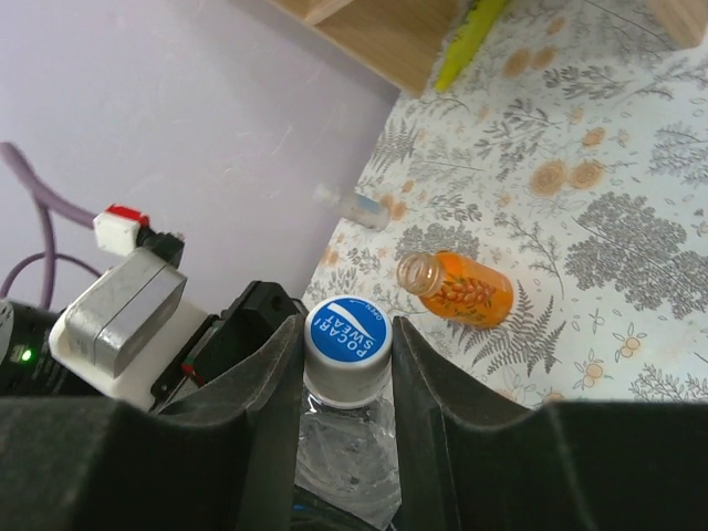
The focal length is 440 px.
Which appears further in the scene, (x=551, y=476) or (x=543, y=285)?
(x=543, y=285)

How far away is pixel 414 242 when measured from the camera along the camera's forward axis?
1.944 feet

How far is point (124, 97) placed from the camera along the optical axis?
0.614 meters

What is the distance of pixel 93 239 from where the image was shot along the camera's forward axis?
2.187 feet

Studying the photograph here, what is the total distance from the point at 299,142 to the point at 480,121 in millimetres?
317

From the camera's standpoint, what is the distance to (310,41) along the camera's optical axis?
2.252ft

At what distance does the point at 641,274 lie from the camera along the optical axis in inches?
13.51

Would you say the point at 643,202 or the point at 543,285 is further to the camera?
the point at 543,285

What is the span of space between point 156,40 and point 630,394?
0.698 m

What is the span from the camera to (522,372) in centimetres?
40.4

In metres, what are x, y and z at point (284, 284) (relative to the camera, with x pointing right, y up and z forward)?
(-0.132, -0.028, 0.830)

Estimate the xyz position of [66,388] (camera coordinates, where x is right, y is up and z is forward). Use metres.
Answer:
(-0.145, -0.060, 0.217)

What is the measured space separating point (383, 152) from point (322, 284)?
9.86 inches

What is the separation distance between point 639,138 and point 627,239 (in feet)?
0.305

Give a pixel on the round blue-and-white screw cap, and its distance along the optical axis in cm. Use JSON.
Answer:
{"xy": [347, 331], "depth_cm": 12.5}

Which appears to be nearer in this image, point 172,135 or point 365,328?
point 365,328

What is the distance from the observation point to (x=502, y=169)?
1.630 feet

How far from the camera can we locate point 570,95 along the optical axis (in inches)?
17.67
